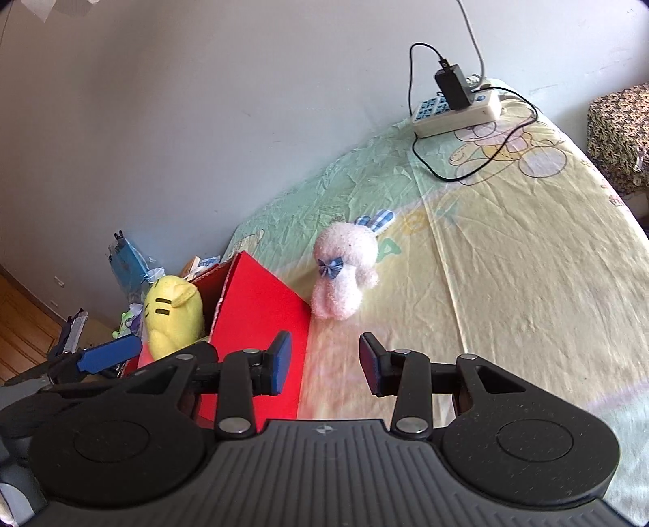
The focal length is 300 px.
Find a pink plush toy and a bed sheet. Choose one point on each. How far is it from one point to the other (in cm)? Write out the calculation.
Pink plush toy: pixel (345, 249), depth ≈ 34.2 cm
Bed sheet: pixel (521, 264), depth ≈ 24.0 cm
Difference across the image ≈ 16.1 cm
Depth difference = 34.2 - 24.0 = 10.2 cm
Total distance = √(difference across the image² + depth difference²) = √(16.1² + 10.2²) = 19.1 cm
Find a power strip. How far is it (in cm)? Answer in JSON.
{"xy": [433, 118], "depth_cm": 44.6}
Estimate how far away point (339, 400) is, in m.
0.285
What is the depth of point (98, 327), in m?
1.152
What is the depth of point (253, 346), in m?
0.299
